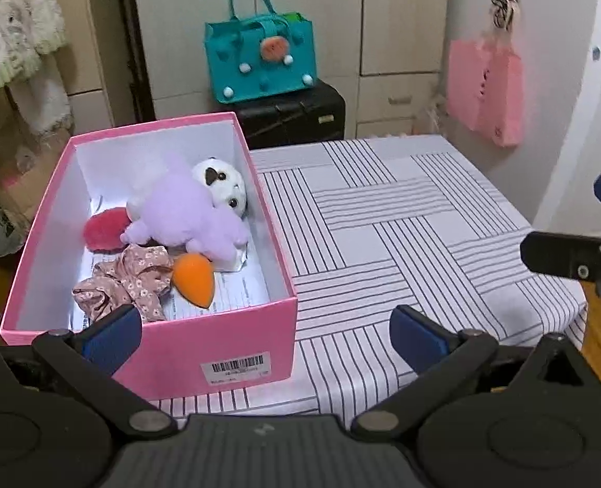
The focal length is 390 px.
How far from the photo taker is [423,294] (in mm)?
384

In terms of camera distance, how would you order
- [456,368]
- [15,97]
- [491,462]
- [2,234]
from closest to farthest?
[491,462] → [456,368] → [15,97] → [2,234]

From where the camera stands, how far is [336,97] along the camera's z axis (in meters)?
1.064

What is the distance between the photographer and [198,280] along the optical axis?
0.349 metres

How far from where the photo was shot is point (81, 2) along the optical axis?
0.884 metres

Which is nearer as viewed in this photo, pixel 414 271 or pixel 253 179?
pixel 253 179

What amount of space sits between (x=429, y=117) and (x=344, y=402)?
1287mm

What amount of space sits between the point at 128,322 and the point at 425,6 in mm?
1399

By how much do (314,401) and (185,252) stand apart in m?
0.186

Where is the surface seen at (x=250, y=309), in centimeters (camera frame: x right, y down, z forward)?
(-3.0, 4.0, 23.1)

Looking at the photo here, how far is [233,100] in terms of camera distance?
3.294 feet

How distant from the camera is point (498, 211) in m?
0.488

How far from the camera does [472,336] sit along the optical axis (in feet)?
0.336

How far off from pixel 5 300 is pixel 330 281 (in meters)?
1.285

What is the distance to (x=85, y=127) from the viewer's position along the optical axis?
3.875 feet

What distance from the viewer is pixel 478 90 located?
3.397 ft

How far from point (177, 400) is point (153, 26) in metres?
1.041

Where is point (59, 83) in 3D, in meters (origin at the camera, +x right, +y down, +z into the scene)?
(-0.774, -0.515, 1.008)

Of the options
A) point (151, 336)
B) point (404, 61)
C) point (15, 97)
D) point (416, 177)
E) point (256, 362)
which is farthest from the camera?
point (404, 61)

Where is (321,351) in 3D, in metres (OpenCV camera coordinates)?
(0.019, 0.095, 0.335)

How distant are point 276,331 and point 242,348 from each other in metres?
0.027

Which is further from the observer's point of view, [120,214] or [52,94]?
[52,94]

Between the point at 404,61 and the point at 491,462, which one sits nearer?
the point at 491,462
